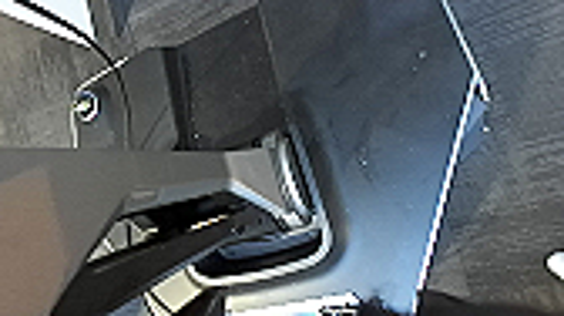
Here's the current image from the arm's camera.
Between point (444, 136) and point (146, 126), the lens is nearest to point (444, 136).
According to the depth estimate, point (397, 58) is 377 mm from the camera.
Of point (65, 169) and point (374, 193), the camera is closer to point (65, 169).
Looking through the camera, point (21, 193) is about 107 mm away.
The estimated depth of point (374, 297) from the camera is 358 mm.
